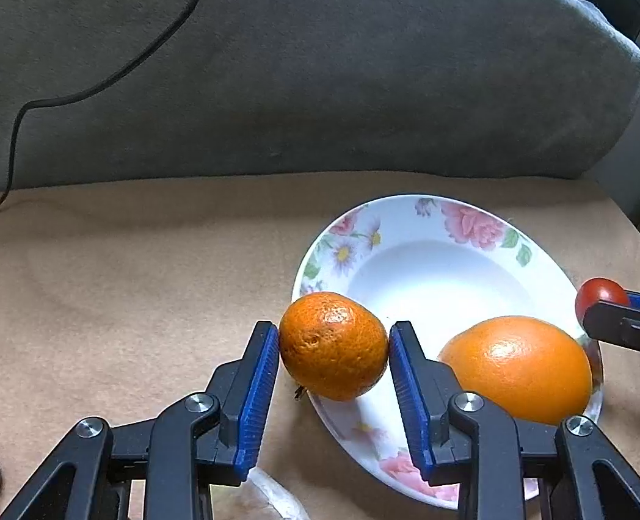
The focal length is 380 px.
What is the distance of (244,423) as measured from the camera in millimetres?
78

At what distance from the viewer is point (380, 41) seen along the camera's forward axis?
196mm

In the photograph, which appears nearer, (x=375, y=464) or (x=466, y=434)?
(x=466, y=434)

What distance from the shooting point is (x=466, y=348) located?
0.14 m

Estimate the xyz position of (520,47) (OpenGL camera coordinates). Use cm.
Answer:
(14.6, 15.4, -21.5)

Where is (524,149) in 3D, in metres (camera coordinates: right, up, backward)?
(0.191, 0.101, -0.303)

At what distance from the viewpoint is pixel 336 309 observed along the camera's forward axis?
0.12m

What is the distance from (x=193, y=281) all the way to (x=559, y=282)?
0.720 feet

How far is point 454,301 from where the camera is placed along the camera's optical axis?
0.21 m

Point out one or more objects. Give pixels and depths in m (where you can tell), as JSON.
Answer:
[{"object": "small mandarin", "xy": [334, 346], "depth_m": 0.112}, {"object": "black cable", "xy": [112, 79]}]

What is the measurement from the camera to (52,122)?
0.567ft

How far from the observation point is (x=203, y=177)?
24.1 cm

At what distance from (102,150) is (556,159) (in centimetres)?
40.3

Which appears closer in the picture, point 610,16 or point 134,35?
point 134,35

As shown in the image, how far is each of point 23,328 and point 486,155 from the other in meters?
0.36

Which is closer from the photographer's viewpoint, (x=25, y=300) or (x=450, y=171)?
(x=25, y=300)

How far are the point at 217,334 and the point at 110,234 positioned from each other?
0.09 meters

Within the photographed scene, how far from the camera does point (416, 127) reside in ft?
0.85
